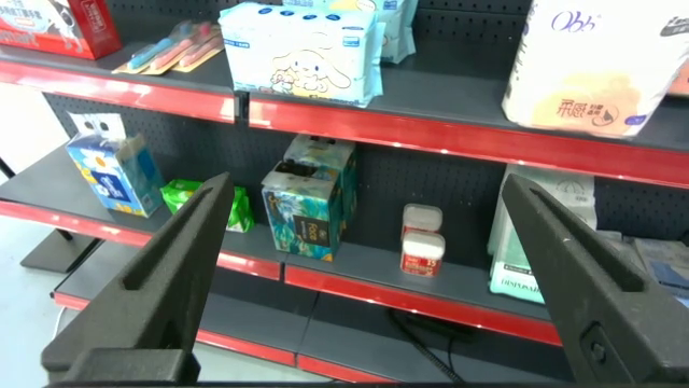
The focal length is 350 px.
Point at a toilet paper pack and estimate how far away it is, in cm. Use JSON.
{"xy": [601, 54], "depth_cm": 36.9}
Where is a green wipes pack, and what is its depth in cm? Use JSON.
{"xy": [178, 192], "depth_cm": 77.3}
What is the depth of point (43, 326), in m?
1.173
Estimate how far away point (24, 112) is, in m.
1.440
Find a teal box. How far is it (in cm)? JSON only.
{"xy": [303, 199], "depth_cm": 65.8}
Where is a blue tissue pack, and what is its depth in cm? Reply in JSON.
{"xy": [303, 50], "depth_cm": 43.6}
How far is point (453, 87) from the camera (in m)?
0.513
